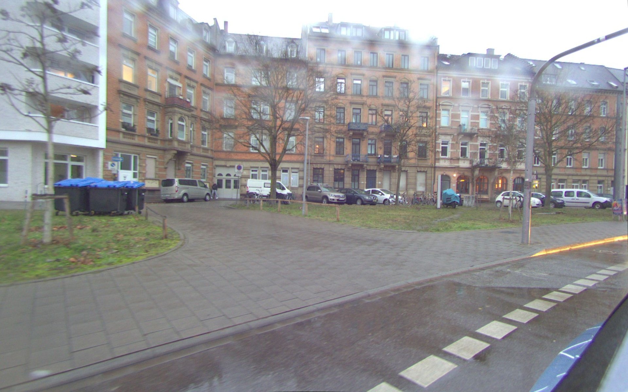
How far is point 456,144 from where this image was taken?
131ft

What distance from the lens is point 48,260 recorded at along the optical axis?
19.1ft

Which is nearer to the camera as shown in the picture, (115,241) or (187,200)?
(115,241)

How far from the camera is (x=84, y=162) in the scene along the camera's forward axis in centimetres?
2434

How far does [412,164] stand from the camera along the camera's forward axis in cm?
3926

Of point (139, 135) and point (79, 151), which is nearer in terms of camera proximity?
point (79, 151)

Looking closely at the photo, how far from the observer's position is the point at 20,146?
827 inches

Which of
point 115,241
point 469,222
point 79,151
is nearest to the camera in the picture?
point 115,241

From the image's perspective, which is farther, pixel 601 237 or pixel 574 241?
pixel 601 237

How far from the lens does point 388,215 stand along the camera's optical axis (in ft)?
55.4

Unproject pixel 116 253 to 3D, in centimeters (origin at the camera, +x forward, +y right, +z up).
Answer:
(661, -393, -121)

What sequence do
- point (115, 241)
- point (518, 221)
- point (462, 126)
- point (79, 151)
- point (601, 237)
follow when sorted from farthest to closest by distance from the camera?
point (462, 126)
point (79, 151)
point (518, 221)
point (601, 237)
point (115, 241)

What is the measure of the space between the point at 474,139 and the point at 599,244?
32043 millimetres

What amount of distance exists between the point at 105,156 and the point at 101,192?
514 inches

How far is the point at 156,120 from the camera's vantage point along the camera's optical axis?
29.0 meters

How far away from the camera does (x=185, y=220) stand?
42.6 ft

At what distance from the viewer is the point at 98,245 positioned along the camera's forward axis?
22.9 feet

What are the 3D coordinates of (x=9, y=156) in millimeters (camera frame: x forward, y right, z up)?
(20966, -19412, 2196)

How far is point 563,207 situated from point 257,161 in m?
29.0

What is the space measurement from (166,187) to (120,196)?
12.9 metres

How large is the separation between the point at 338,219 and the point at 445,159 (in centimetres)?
3106

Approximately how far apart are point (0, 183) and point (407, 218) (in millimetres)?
25478

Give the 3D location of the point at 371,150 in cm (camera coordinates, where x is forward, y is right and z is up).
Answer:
(3892, 736, 483)
